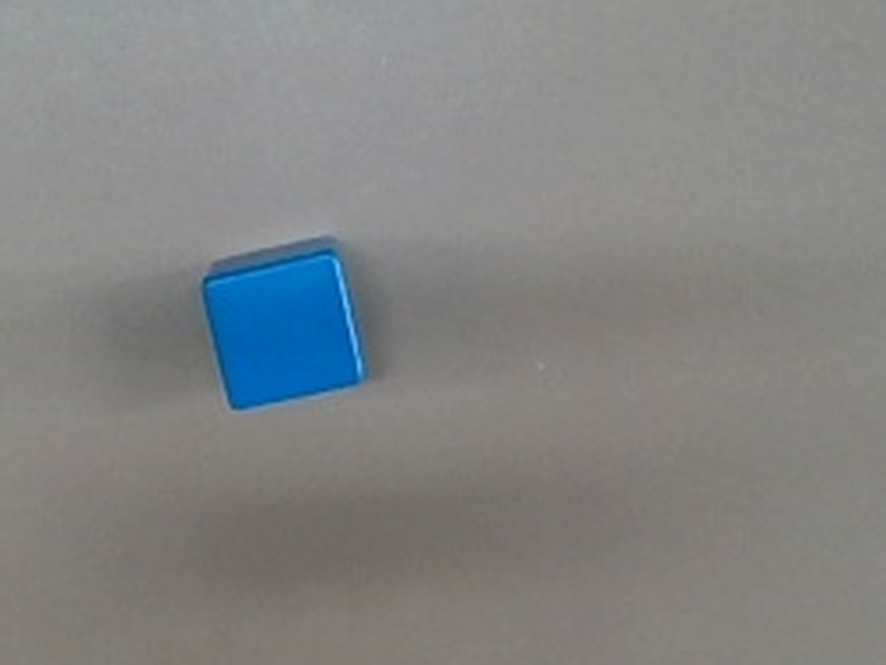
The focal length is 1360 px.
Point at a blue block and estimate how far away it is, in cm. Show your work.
Pixel: (281, 309)
Edge pixels: (267, 253), (299, 397)
Apparent size = sqrt((299 - 267)^2 + (397 - 253)^2) = 148 px
Physical size: about 5.2 cm
Distance = focal length * physical size / apparent size = 1360 * 5.2 / 148 = 47.8 cm
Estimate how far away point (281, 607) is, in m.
0.555
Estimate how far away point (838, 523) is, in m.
0.550
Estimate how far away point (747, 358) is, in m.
0.535
